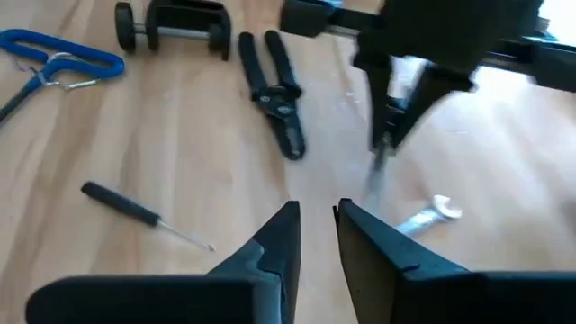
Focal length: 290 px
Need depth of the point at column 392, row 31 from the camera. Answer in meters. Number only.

0.168

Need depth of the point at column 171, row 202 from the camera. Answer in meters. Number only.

0.209

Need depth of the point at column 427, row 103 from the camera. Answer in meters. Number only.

0.194

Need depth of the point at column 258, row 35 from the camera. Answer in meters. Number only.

0.329

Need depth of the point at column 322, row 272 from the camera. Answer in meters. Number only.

0.206

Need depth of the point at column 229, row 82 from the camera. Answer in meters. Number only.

0.282

